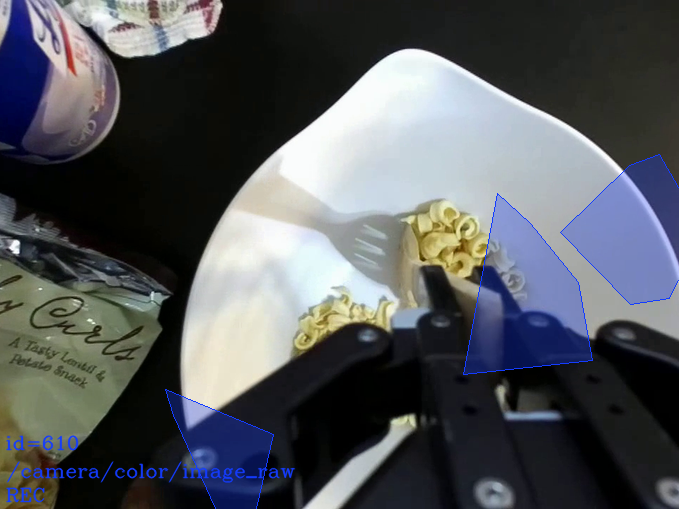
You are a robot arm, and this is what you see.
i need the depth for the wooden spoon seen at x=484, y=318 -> 13.9 centimetres, roughly.
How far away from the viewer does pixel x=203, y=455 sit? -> I'd estimate 8.6 centimetres.
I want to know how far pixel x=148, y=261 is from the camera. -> Around 40.2 centimetres.
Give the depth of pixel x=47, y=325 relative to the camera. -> Around 36.8 centimetres.
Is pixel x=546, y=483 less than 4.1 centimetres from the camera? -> no
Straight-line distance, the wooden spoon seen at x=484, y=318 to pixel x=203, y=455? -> About 8.3 centimetres.
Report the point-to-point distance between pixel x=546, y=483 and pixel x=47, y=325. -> That's roughly 37.1 centimetres.
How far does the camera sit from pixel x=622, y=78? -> About 45.9 centimetres.
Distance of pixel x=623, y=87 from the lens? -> Close to 45.9 centimetres.
